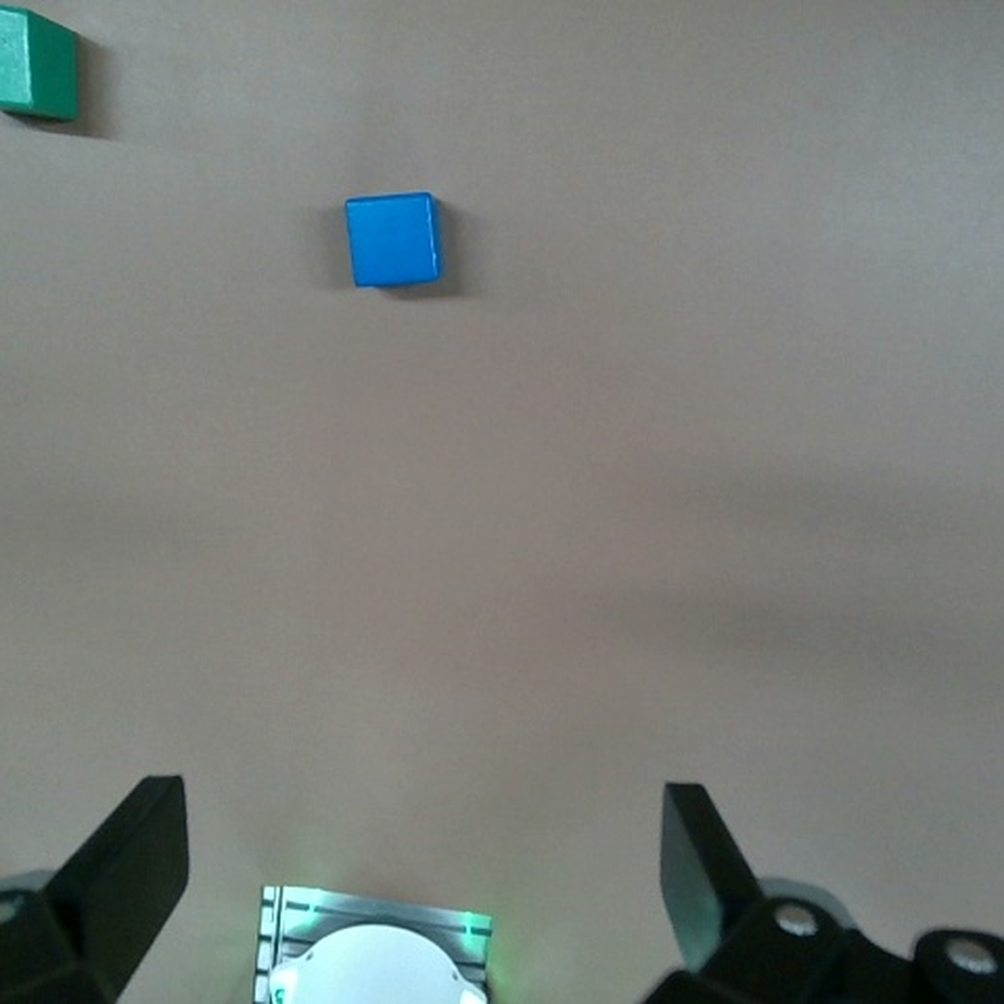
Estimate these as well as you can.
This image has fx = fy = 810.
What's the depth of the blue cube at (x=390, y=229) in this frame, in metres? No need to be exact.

Around 0.47m.

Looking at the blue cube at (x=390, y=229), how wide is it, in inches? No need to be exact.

Around 2in.

